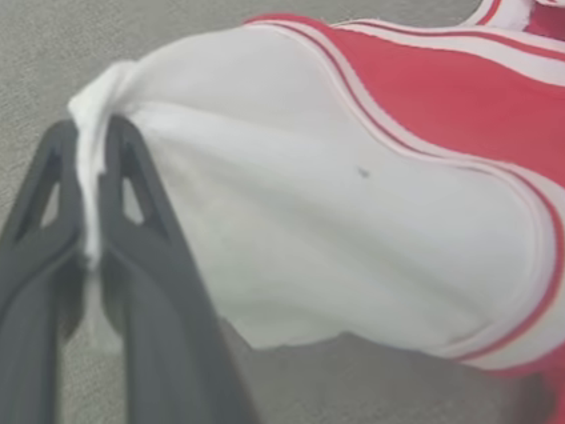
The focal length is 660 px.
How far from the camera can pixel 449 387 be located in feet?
0.851

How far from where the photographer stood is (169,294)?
0.071 meters

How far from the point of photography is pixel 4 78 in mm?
327

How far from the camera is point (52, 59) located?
333 millimetres

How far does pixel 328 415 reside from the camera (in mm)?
251

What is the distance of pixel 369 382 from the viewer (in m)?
0.257
